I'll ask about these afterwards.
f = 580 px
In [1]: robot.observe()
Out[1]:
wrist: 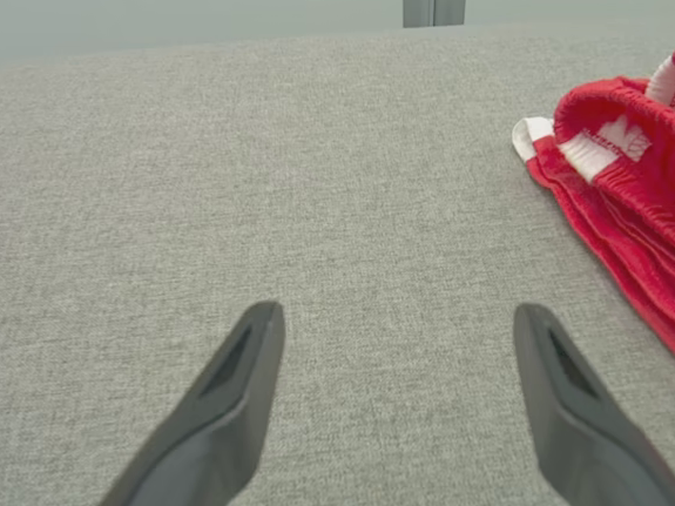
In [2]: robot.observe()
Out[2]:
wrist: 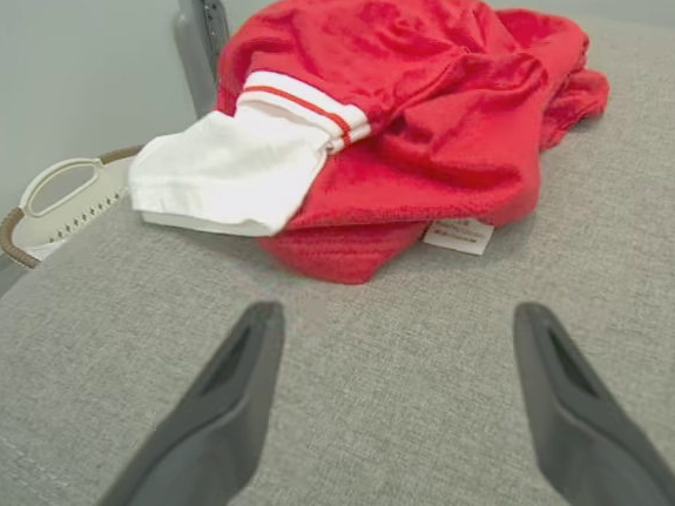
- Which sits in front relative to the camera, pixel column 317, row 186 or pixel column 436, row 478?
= pixel column 436, row 478
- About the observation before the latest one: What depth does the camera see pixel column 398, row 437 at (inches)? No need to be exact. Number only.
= 6
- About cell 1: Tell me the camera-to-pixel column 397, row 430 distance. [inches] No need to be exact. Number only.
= 6
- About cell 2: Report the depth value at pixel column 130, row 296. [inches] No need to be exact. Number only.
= 9
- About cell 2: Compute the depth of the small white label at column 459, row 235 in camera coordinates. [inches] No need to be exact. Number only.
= 9
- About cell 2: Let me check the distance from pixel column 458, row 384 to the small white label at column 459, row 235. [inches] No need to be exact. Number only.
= 3
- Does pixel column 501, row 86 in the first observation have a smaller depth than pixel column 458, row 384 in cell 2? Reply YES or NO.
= NO
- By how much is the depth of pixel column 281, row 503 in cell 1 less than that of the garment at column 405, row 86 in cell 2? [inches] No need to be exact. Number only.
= 4
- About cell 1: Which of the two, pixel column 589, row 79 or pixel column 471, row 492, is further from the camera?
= pixel column 589, row 79
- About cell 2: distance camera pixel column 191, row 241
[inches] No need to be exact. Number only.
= 10
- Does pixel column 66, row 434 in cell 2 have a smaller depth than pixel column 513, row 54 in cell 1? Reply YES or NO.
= YES
